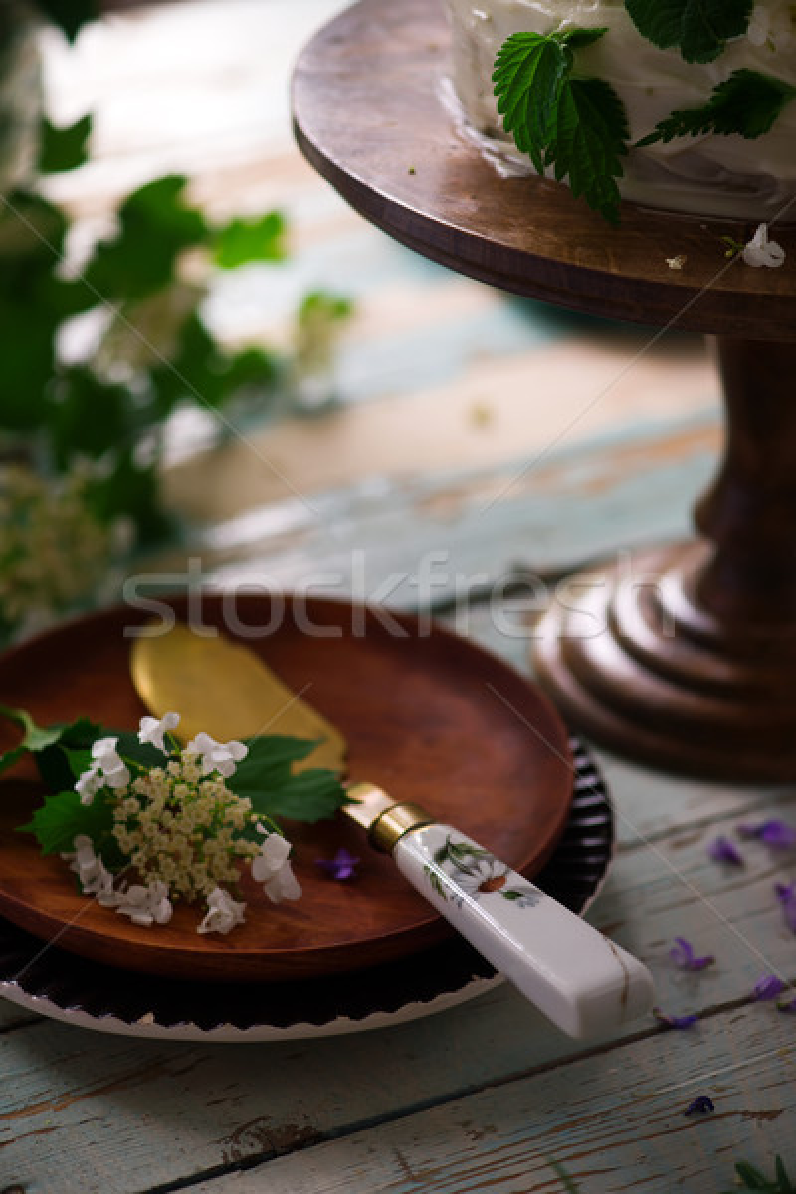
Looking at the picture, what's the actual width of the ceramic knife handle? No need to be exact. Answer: A gripper closing on the ceramic knife handle needs an opening of about 1 inch.
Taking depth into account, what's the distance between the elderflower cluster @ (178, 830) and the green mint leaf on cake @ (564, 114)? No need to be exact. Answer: Measured in 3D, the distance from the elderflower cluster @ (178, 830) to the green mint leaf on cake @ (564, 114) is 11 inches.
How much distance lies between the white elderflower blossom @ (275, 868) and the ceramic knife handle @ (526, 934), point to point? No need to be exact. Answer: The segment joining the white elderflower blossom @ (275, 868) and the ceramic knife handle @ (526, 934) has a length of 4 inches.
